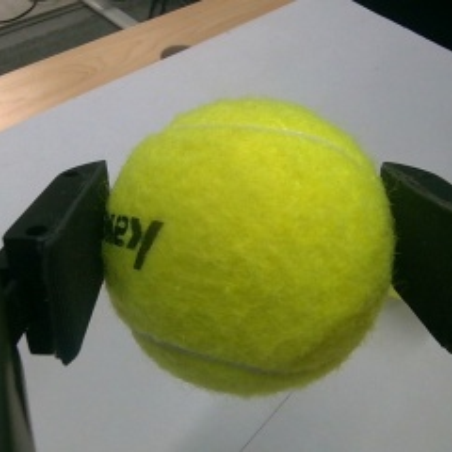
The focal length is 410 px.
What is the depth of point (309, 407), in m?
0.229
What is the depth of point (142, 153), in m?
0.094
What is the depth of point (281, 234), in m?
0.079
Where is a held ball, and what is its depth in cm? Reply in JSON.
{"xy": [247, 247], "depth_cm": 7.9}
